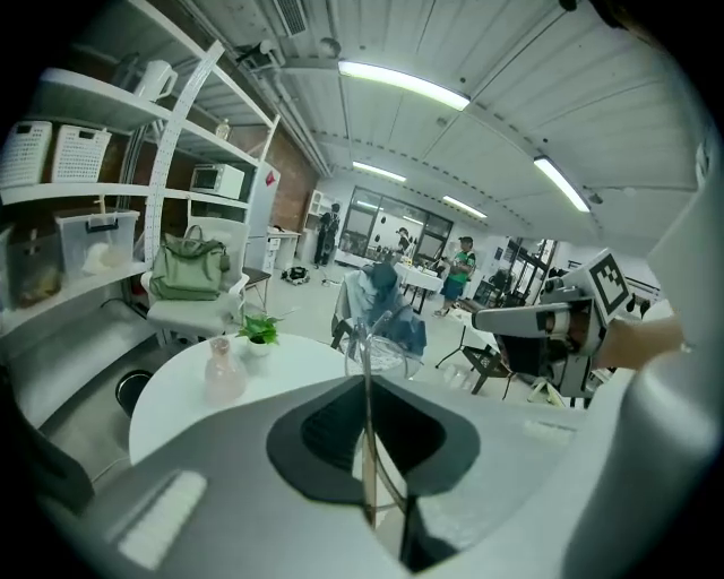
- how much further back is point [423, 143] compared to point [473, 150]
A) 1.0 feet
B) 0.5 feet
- A) 1.0 feet
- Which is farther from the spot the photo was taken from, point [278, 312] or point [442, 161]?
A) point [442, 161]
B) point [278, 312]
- A) point [442, 161]
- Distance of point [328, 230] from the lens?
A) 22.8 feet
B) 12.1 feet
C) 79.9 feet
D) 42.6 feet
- B) 12.1 feet
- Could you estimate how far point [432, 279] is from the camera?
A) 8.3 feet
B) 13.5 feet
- A) 8.3 feet
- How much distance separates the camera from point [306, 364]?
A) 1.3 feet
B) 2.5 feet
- A) 1.3 feet
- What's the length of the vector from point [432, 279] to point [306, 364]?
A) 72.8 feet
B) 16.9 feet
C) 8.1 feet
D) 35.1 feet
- C) 8.1 feet
